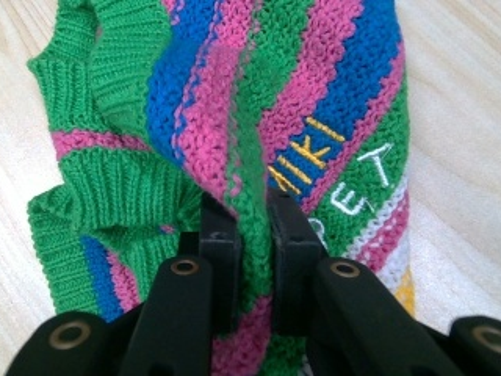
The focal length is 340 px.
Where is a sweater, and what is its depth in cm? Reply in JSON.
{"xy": [254, 101], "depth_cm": 9.9}
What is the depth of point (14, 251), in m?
0.125
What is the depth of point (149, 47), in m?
0.098
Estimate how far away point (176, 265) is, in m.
0.070
